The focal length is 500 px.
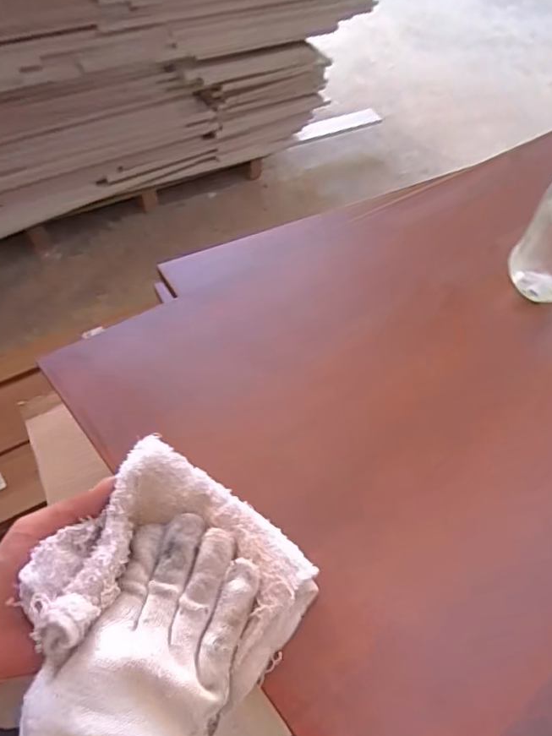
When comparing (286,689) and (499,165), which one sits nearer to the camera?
(286,689)

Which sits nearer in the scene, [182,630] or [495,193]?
[182,630]

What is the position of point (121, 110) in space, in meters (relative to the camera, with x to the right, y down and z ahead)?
(-0.462, -0.773, 1.757)

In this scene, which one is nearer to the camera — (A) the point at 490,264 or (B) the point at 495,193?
(A) the point at 490,264

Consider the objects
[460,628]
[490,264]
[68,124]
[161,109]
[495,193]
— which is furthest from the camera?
[161,109]

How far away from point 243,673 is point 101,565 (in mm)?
107

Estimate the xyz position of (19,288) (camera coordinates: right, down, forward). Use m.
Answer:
(-0.851, -0.241, 1.855)

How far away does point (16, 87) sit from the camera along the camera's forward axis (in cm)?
151.3

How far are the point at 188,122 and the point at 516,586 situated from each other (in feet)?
6.307

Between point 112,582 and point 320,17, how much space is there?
2071 mm

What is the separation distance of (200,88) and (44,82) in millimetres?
509

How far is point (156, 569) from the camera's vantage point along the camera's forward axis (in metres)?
0.310

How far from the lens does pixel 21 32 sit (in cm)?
145.5

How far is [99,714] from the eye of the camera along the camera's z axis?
248 mm

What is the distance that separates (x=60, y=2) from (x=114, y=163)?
0.438m

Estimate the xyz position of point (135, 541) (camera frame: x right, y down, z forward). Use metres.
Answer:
(-0.089, 0.114, 0.321)

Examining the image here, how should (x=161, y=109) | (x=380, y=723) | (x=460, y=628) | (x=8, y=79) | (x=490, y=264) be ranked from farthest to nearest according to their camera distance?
(x=161, y=109) > (x=8, y=79) > (x=490, y=264) > (x=460, y=628) > (x=380, y=723)

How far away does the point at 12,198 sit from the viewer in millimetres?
1724

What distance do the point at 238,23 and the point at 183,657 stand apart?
1915mm

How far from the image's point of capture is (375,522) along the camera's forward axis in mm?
356

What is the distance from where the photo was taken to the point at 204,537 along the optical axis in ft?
1.057

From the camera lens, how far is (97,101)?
1.690 m

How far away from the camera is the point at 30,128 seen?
162.1 cm
